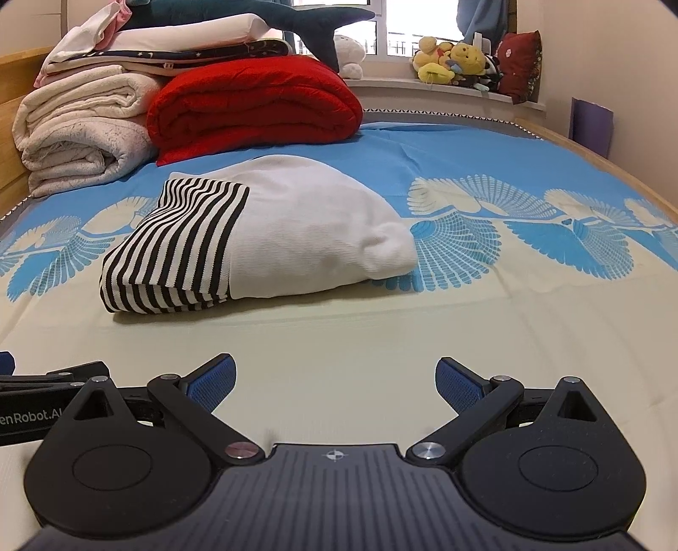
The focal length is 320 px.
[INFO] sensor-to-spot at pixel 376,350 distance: 268 mm.
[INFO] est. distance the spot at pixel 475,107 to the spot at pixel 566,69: 536 mm.
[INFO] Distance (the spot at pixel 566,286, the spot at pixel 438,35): 2136 mm.
